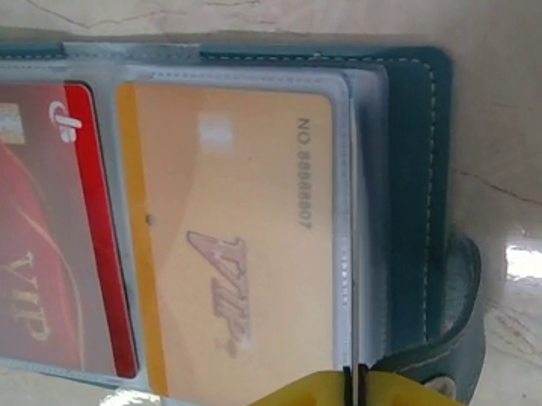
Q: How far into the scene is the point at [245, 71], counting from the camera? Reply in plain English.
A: It's about 12.8 centimeters away.
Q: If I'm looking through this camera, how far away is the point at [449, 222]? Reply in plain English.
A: Looks like 12.5 centimeters.
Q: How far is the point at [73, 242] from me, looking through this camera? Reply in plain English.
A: Roughly 16.8 centimeters.
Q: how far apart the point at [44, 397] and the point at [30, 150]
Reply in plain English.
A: I get 10.1 centimeters.
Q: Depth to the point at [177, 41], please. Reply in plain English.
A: 14.4 centimeters from the camera.
